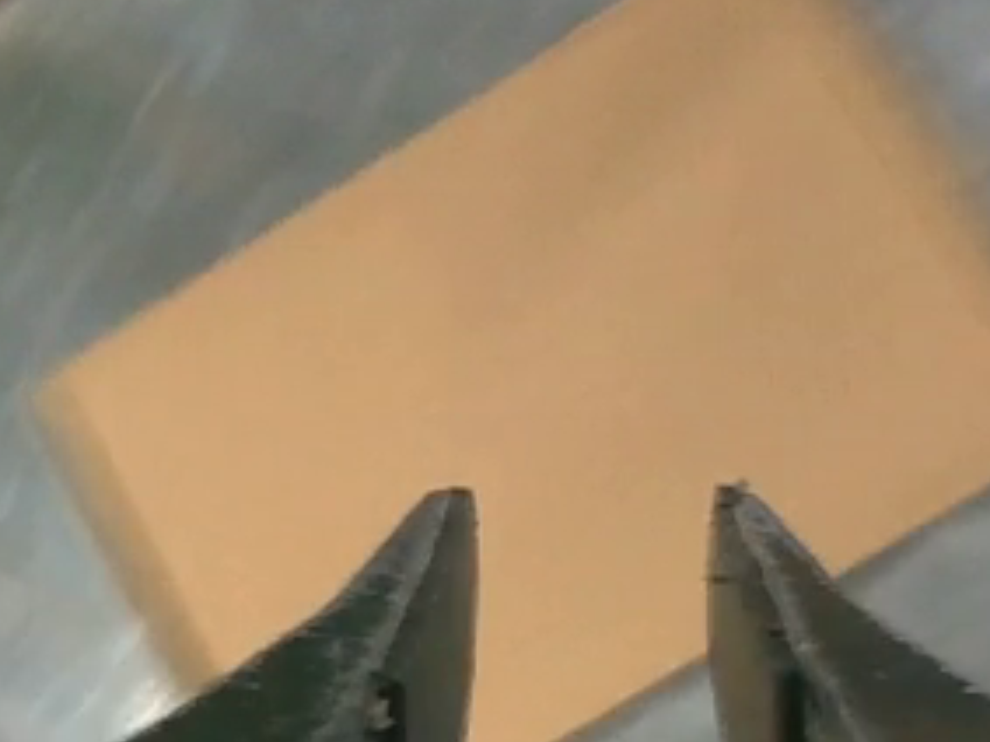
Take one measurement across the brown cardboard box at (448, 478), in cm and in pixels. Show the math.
Actual span: about 20.0 cm
Edge pixels: (176, 657), (944, 155)
Span in pixels = sqrt((944 - 176)^2 + (657 - 155)^2) = 918 px
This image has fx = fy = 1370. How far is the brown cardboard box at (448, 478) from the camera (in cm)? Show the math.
Distance from the camera = focal length * actual span / span in pixels = 1370 * 20.0 / 918 = 29.8 cm
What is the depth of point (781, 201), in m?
0.292
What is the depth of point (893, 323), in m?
0.287
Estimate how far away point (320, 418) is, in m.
0.302
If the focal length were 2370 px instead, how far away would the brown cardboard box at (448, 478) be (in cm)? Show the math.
Distance from the camera = focal length * actual span / span in pixels = 2370 * 20.0 / 918 = 51.6 cm
